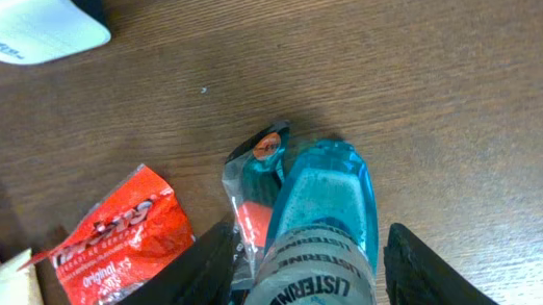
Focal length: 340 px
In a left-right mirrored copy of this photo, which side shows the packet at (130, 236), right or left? right
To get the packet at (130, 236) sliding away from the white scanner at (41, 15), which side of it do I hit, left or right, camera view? left
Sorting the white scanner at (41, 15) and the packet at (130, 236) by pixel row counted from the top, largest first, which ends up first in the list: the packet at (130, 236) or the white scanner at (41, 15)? the packet
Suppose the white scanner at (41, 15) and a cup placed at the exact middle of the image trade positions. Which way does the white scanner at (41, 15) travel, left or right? right
